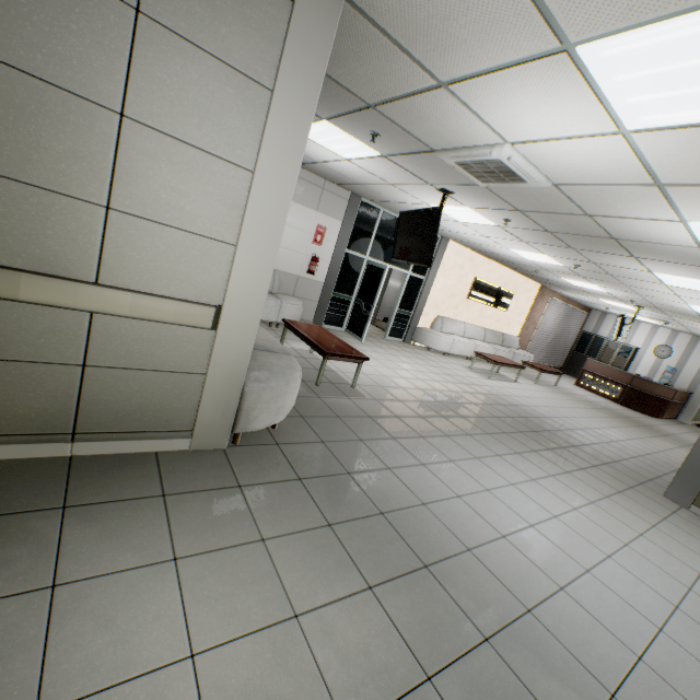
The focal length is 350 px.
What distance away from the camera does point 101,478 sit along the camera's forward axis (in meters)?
2.23

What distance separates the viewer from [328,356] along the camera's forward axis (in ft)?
16.1

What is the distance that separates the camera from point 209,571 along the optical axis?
1.87 metres

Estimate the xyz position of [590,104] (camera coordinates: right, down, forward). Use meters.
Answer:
(1.68, -1.71, 2.44)

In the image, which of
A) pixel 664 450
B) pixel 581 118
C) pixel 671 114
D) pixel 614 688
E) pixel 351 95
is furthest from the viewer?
pixel 664 450

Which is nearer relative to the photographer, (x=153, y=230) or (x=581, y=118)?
(x=153, y=230)

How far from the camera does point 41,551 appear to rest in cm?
170

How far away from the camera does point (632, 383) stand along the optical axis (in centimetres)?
1251

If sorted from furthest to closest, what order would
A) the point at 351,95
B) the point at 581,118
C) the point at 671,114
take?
the point at 351,95 > the point at 581,118 > the point at 671,114

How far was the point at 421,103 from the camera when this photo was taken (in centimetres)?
317

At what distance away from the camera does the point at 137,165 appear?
1977 millimetres

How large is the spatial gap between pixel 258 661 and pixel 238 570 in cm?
46

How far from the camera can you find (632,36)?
1.82m

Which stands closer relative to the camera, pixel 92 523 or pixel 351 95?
pixel 92 523

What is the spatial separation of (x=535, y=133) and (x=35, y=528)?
4.45 m

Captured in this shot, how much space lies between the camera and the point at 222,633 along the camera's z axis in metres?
1.61

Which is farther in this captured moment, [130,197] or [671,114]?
[671,114]

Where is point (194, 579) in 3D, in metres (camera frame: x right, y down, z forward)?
(-0.80, 1.18, 1.80)

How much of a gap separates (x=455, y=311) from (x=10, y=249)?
36.5 feet

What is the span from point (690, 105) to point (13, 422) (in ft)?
14.9

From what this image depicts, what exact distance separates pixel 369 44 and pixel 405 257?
3530mm

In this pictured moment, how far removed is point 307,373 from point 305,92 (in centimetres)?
371

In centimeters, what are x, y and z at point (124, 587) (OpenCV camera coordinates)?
(-107, 113, 166)
